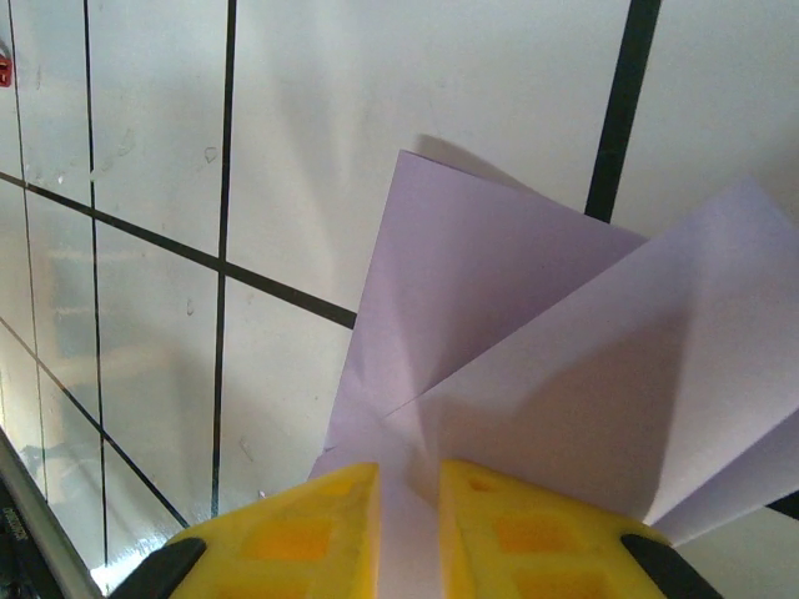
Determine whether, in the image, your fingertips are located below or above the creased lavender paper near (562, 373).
The fingertips appear below the creased lavender paper near (562, 373) in the image.

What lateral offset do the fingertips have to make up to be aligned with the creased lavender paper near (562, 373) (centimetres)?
Around 2.3cm to the right.

